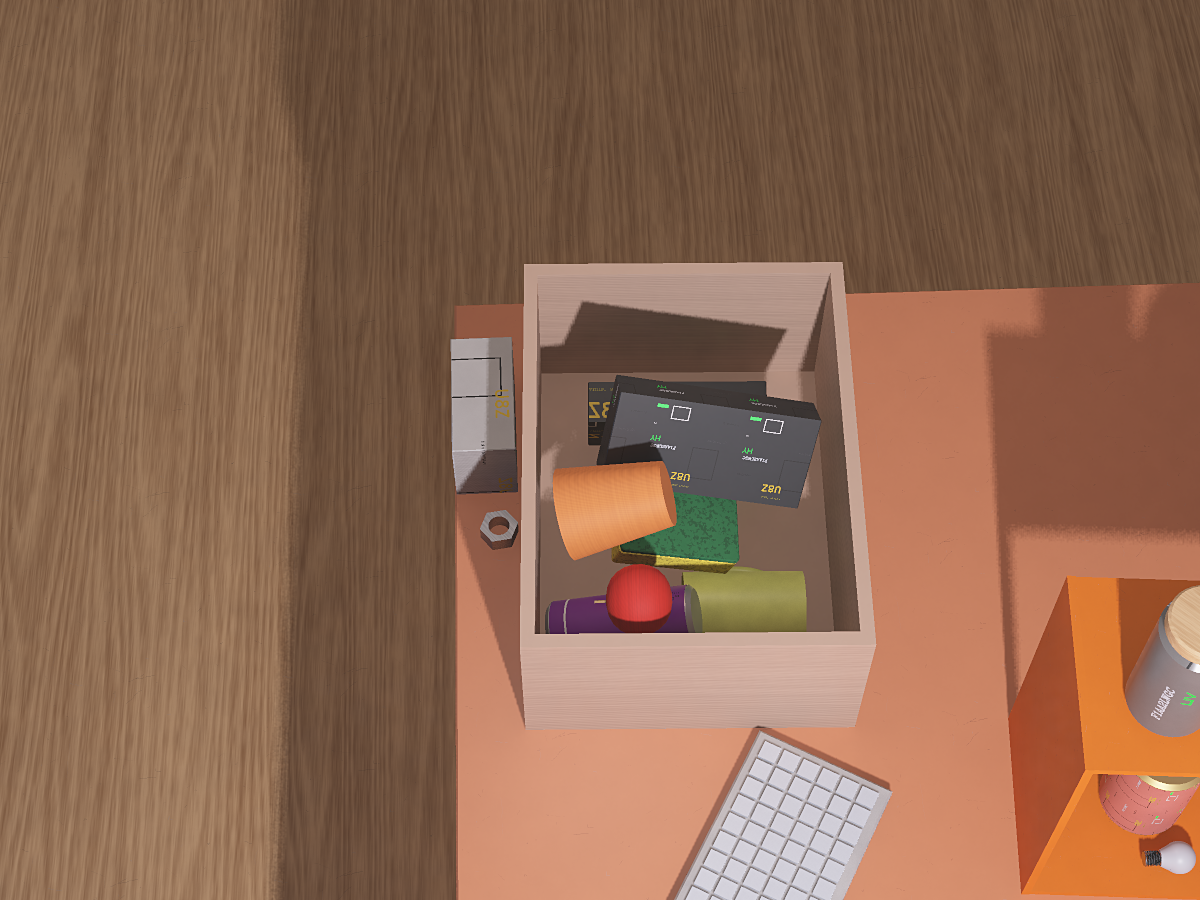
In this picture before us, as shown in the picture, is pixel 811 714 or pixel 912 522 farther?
pixel 912 522

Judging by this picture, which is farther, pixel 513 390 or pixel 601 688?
pixel 513 390

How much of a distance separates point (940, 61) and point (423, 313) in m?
0.919

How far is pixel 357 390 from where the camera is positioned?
2897 mm

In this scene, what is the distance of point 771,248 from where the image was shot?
3.028 m

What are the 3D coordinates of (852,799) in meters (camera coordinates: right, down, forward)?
(0.224, 0.309, 1.831)

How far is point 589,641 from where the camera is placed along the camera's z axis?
5.713ft

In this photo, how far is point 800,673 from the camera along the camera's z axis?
5.863ft

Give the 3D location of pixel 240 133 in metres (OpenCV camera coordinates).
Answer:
(-0.546, -0.481, 3.140)

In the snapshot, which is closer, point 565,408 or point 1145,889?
point 1145,889

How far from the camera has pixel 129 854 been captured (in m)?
2.541

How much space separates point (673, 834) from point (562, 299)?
0.515m

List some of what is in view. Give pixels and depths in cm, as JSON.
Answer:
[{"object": "mug", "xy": [750, 600], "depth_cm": 186.7}, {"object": "box", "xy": [713, 439], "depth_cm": 183.8}]

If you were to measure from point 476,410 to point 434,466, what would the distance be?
87.4cm

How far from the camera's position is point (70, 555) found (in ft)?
9.051

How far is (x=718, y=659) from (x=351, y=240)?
1.439 meters

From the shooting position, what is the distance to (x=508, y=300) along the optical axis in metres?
2.978

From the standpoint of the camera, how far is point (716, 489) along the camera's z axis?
1861 mm
